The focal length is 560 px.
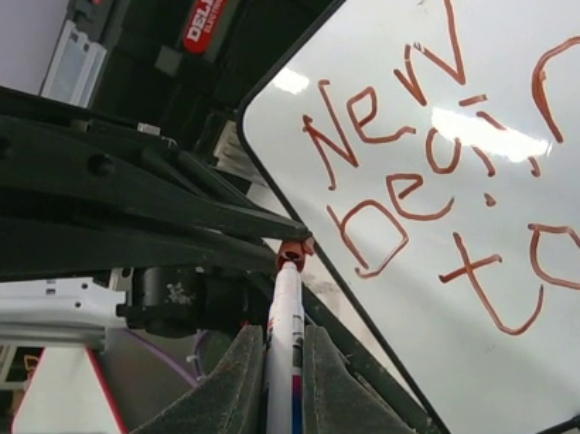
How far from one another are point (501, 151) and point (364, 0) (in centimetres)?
12.3

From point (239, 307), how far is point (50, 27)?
0.392 m

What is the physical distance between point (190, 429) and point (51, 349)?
101.0 centimetres

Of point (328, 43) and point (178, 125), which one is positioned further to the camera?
point (178, 125)

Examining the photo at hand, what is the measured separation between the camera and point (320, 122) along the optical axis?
0.373 metres

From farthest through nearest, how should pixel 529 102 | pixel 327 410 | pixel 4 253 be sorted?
pixel 529 102 → pixel 4 253 → pixel 327 410

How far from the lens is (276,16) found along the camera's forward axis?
1.868 feet

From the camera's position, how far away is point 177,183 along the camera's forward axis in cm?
23.4

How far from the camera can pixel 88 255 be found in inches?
8.15

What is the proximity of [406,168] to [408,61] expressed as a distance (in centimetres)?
6.4

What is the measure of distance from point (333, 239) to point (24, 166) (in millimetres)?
228

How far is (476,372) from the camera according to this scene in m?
0.347

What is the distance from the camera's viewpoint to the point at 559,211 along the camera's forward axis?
12.04 inches

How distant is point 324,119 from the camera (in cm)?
37.0

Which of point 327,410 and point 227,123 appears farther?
point 227,123

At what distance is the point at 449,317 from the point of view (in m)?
0.350

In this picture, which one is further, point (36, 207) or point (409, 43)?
point (409, 43)

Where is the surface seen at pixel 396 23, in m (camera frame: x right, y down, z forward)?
(0.063, -0.114, 0.335)

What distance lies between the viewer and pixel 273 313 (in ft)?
0.509

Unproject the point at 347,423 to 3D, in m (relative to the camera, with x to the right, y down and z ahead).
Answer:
(0.009, 0.031, 0.081)

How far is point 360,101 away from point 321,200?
0.231 feet

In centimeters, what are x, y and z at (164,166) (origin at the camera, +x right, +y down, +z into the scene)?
(-5.3, -2.1, 23.9)

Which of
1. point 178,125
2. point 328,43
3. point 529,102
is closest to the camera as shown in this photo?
point 529,102
